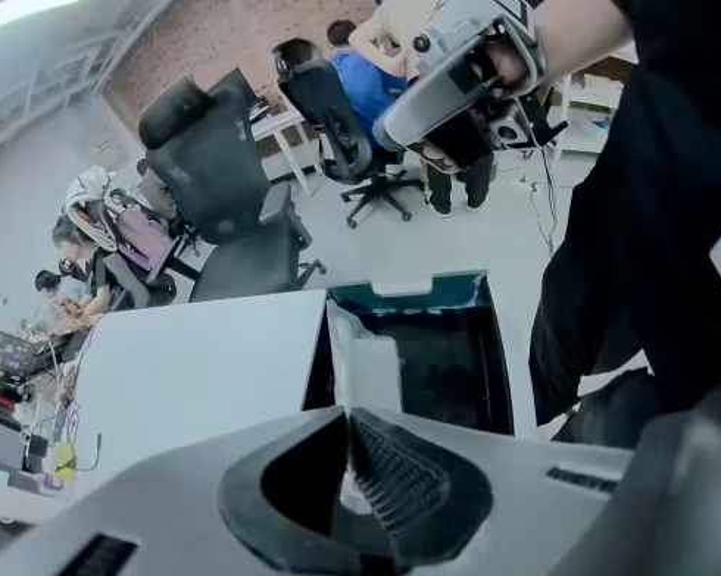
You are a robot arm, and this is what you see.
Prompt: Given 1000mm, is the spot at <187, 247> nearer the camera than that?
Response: Nope

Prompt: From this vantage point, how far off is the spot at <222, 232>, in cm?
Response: 92.9cm

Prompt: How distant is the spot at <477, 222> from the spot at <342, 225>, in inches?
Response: 38.2in

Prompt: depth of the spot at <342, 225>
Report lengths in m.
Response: 1.689m

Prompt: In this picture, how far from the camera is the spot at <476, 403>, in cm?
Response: 14.8cm

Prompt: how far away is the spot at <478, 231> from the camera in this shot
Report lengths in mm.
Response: 1341mm

